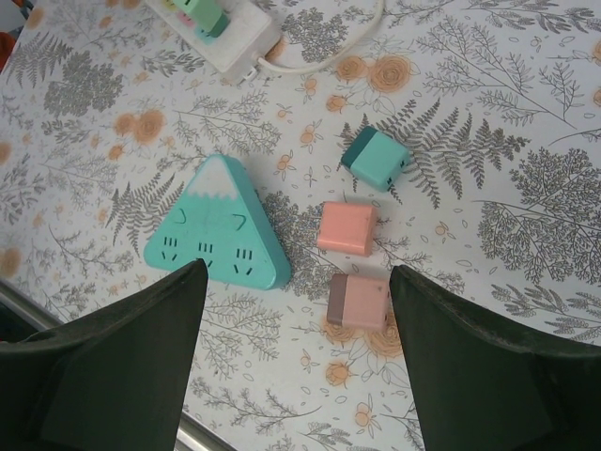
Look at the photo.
the teal plug at [374, 159] how wide
49 mm

would the pink square block at [347, 225] be more than 100 mm across
no

Can you tell me which is farther away, the teal plug at [374, 159] or the long white power strip at [251, 35]?
the long white power strip

